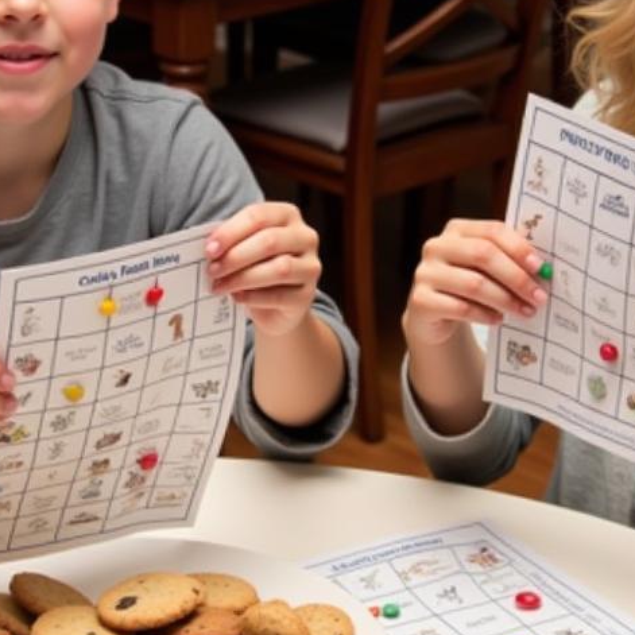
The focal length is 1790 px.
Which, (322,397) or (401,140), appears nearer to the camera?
(322,397)

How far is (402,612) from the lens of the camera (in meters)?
1.25

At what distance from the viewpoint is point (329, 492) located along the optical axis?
1404 millimetres

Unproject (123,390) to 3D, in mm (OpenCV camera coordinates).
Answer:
(-130, 49, 1194)

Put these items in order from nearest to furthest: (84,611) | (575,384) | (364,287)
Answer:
(84,611) → (575,384) → (364,287)

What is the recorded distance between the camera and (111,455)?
122 cm

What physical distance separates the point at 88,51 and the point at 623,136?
1.69ft

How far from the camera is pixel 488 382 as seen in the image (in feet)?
4.44

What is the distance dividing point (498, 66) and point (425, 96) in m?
0.18

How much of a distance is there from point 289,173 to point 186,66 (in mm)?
354

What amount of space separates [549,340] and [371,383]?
175cm

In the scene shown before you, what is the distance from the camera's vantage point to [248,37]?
4.74 metres

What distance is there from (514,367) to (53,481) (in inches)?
14.2

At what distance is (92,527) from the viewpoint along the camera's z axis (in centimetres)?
124

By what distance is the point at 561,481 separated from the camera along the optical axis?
1.62 meters

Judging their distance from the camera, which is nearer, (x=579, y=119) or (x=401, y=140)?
(x=579, y=119)

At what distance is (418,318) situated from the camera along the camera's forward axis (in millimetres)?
1405

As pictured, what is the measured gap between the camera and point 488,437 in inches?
57.9

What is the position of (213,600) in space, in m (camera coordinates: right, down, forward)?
(-0.07, 0.18, 1.15)

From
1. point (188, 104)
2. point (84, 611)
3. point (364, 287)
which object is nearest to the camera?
point (84, 611)

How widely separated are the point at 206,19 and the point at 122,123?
1.25 metres

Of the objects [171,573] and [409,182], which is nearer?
[171,573]

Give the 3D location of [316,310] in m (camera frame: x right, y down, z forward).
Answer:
(0.00, -0.01, 1.52)
